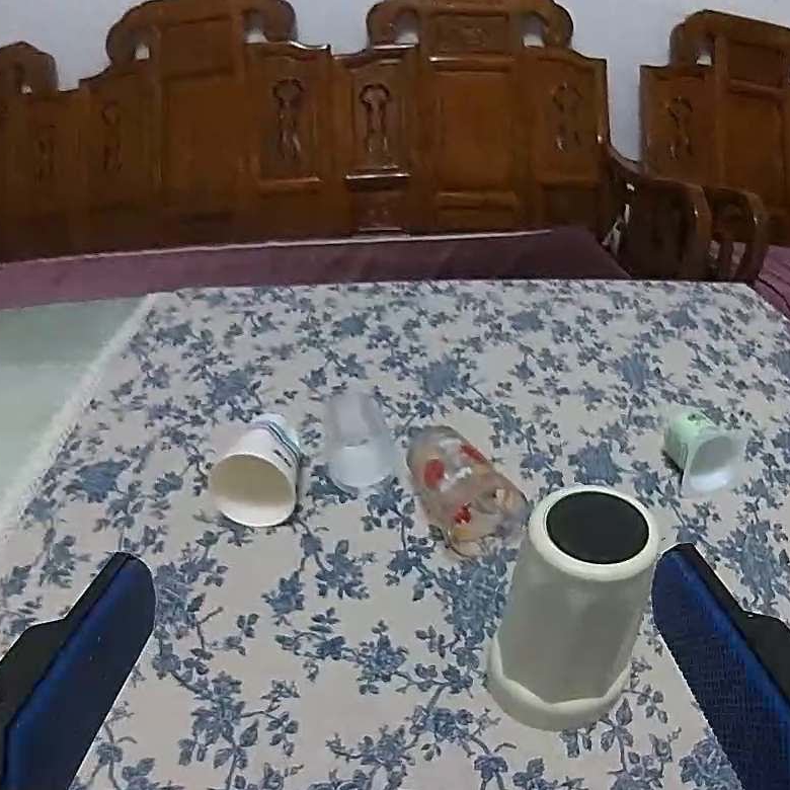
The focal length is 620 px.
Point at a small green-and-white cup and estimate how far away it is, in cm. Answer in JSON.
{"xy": [703, 452], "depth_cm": 49.7}
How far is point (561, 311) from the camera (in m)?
0.850
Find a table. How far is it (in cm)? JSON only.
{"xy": [508, 786], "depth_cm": 29.6}
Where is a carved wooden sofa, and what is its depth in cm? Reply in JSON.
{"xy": [306, 168], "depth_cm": 150.6}
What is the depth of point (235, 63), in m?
1.417
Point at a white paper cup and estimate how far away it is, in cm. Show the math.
Pixel: (260, 472)
Edge pixels: (230, 445), (296, 508)
Apparent size = √((296 - 230)² + (508 - 445)²) = 91 px
Actual size ≈ 7.2 cm
Distance from the camera = focal length × actual size / apparent size = 620 × 7.2 / 91 = 49.1 cm
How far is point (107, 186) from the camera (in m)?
1.508
